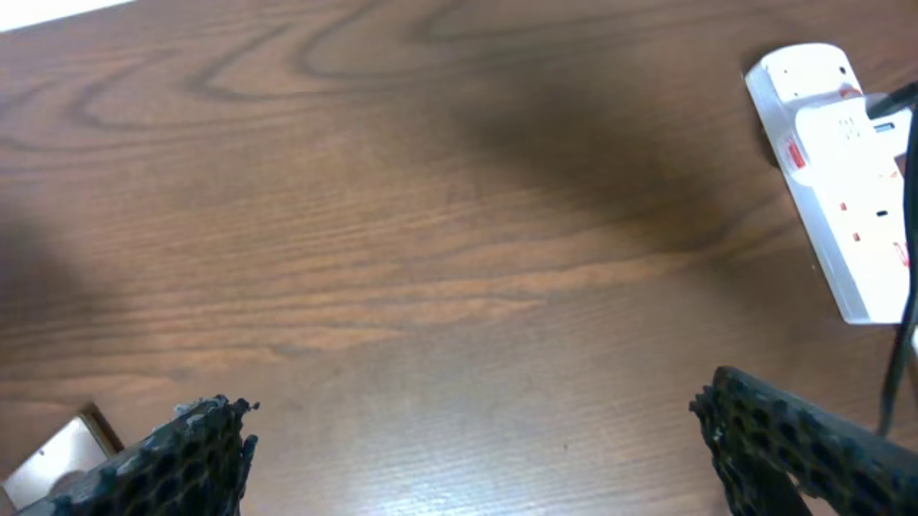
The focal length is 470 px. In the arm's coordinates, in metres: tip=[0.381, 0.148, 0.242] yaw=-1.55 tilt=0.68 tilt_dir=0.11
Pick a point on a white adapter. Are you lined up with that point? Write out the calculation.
White adapter: at (836, 148)
Going straight down, the gripper lands at: (480, 390)
Offset right in the picture ≈ 0.233 m
Offset up in the picture ≈ 0.154 m
Picture right, in the arm's axes = (cos(yaw), sin(yaw)) = (cos(-1.55), sin(-1.55)) = (0.021, -1.000)
Picture up, in the arm's axes = (-sin(yaw), cos(yaw)) = (1.000, 0.021)
Move = offset right · picture right + offset up · picture up = 0.233 · (0.021, -1.000) + 0.154 · (1.000, 0.021) = (0.159, -0.230) m
Target = tip + move = (0.381, 0.148) + (0.159, -0.230) = (0.540, -0.082) m
Length of the move = √(0.159² + (-0.230)²) = 0.280 m
Lined up (within 0.02 m)? 0.280 ≥ 0.02, so no
